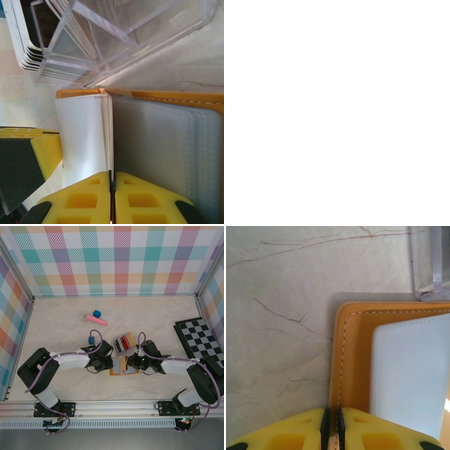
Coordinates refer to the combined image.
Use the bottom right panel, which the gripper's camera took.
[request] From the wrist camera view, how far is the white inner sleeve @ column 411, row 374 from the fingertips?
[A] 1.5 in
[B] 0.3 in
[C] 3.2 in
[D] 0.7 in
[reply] [A]
